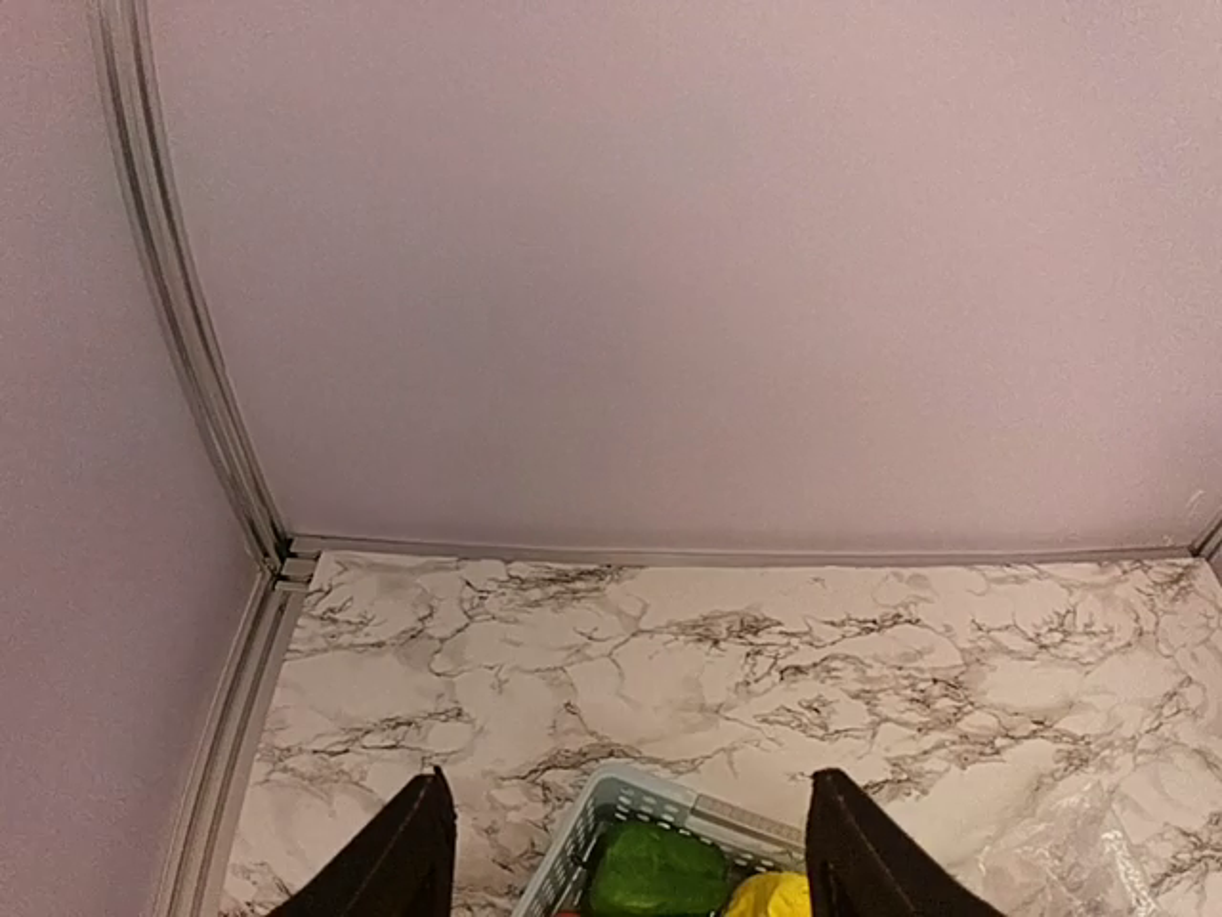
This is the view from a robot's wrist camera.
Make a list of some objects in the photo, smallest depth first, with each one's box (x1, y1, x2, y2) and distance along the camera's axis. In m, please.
- gray plastic basket: [512, 762, 804, 917]; 0.351 m
- clear plastic bag: [962, 781, 1163, 917]; 0.378 m

